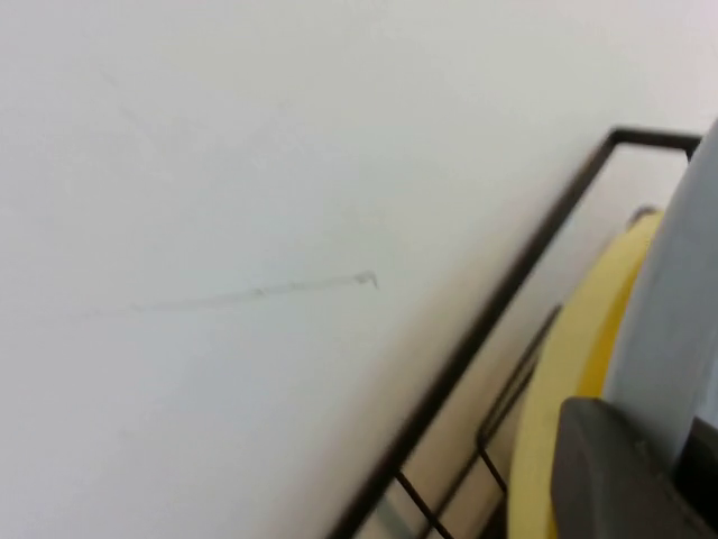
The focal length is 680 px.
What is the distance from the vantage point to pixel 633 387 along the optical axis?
102 millimetres

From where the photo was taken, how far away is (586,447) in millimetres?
97

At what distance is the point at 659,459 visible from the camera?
0.098 meters

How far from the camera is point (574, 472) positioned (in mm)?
103

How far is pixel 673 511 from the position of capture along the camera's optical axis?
0.079 metres

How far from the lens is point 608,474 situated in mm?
88

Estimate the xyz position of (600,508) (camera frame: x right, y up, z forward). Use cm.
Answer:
(2.8, -2.7, 8.1)

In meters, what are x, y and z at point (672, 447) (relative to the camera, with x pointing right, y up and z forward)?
(0.045, -0.025, 0.099)

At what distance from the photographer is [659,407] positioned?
100mm

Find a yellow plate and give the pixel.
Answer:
(573, 371)

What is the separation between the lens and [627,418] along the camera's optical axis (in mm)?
103
